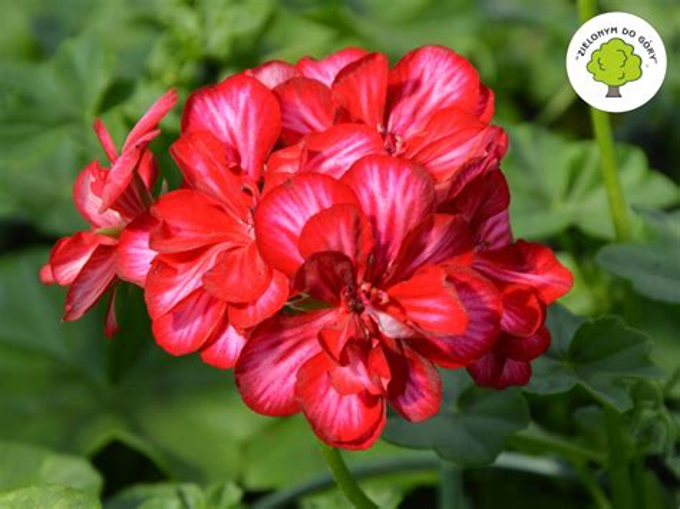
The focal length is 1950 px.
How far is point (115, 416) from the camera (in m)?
0.560
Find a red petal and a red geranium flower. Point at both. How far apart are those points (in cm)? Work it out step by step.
Red petal: pixel (390, 201), depth ~ 32.7 cm
Red geranium flower: pixel (215, 225), depth ~ 34.2 cm
Difference across the image ~ 3.1 cm
Depth difference = 34.2 - 32.7 = 1.5 cm
Distance = sqrt(difference across the image**2 + depth difference**2) = sqrt(3.1**2 + 1.5**2) = 3.4 cm
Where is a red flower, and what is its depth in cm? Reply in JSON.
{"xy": [366, 300], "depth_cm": 33.1}
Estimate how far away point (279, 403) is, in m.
0.333
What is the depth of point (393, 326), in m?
0.321
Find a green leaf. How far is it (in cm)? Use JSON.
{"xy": [465, 422], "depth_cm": 41.0}
